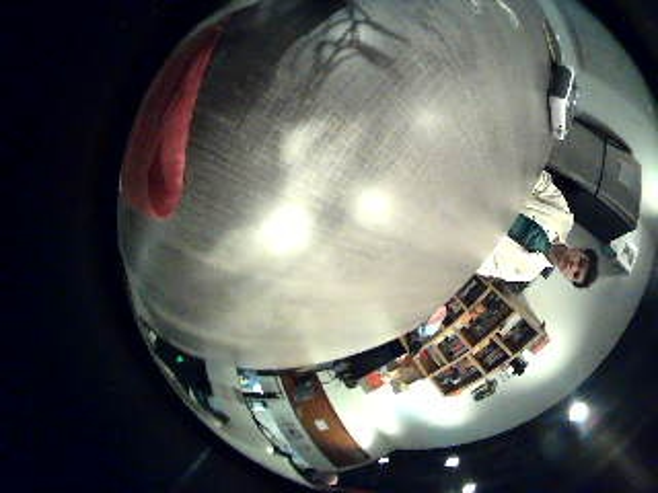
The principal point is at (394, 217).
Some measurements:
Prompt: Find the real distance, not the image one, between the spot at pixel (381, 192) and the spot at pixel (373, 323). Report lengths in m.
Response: 0.211 m

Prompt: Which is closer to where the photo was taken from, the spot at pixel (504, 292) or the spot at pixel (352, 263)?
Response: The spot at pixel (352, 263)

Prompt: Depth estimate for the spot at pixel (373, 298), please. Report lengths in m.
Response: 0.161 m

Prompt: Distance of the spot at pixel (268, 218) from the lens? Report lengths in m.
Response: 0.065 m

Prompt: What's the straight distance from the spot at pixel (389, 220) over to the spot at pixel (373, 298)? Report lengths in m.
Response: 0.105 m

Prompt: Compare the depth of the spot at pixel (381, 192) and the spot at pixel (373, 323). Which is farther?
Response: The spot at pixel (373, 323)

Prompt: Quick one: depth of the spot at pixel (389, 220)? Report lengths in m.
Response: 0.111 m

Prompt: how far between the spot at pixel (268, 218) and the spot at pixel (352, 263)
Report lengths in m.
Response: 0.069 m

